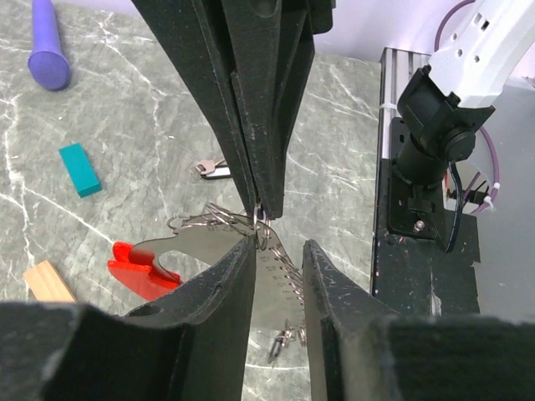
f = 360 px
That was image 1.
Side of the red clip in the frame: left.
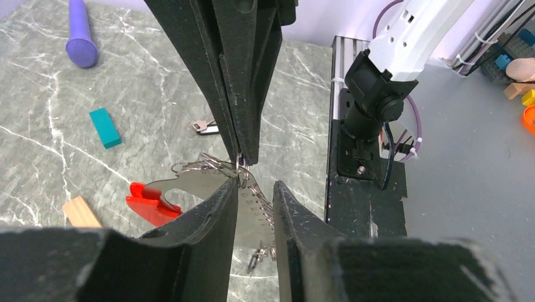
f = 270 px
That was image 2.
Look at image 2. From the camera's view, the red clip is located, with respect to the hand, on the left.
